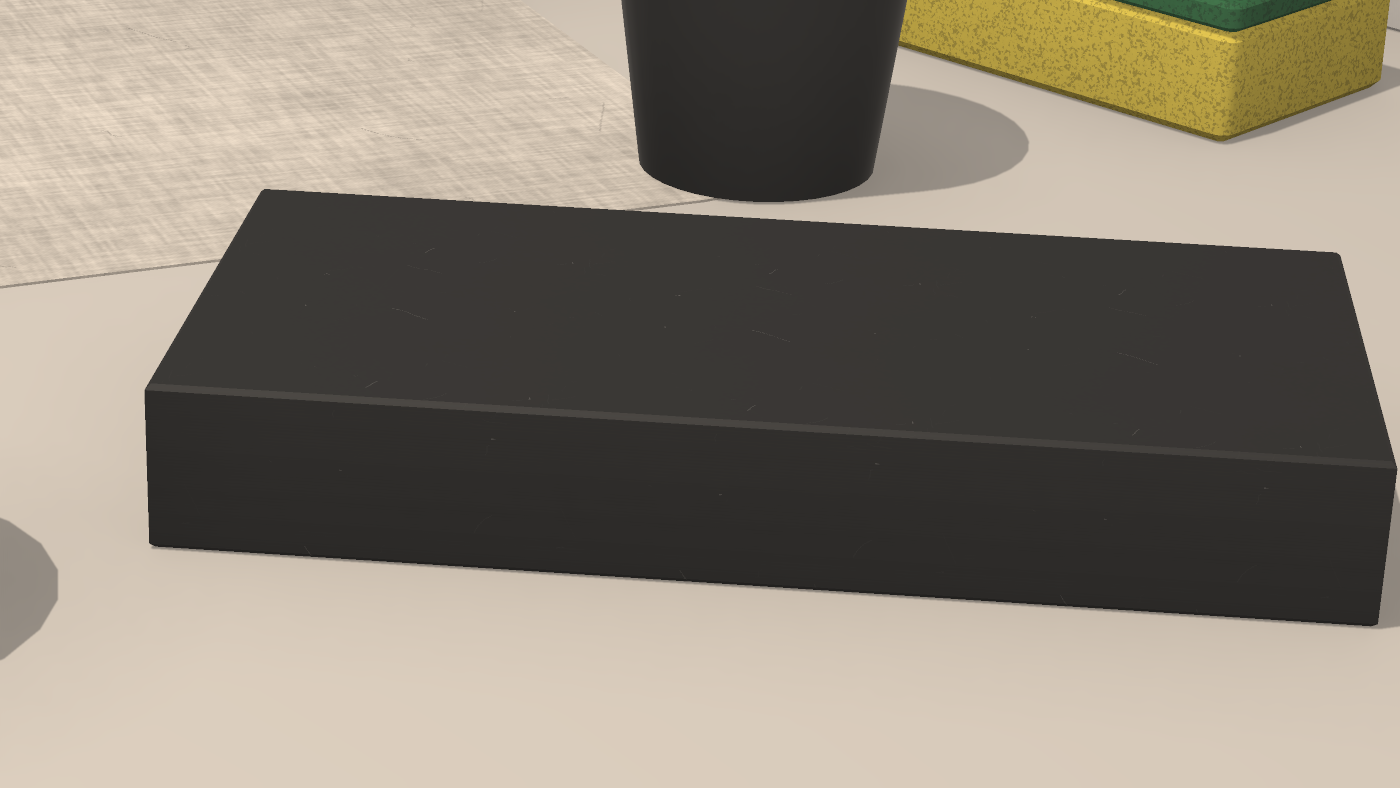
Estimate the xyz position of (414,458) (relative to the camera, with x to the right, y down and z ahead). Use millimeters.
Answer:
(-42, 9, 500)

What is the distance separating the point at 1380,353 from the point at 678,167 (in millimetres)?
143

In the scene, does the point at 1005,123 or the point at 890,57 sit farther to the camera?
the point at 1005,123

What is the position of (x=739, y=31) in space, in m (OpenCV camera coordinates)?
(0.007, -0.068, 0.639)

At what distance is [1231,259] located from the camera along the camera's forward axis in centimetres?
56.3

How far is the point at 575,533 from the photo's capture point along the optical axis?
0.50 m

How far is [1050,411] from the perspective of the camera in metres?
0.50

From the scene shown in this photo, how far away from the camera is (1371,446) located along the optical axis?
1.621 ft

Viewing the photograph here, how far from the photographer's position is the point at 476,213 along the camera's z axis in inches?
22.47

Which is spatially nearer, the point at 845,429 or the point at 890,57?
the point at 845,429

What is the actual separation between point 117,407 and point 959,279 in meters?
0.14

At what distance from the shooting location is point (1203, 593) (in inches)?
19.64

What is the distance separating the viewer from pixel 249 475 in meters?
0.50

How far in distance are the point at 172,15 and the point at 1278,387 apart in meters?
0.33

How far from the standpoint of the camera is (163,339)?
58.5 cm

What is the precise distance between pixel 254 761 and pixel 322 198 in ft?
0.48

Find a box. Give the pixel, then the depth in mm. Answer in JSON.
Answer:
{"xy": [779, 407], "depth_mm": 500}
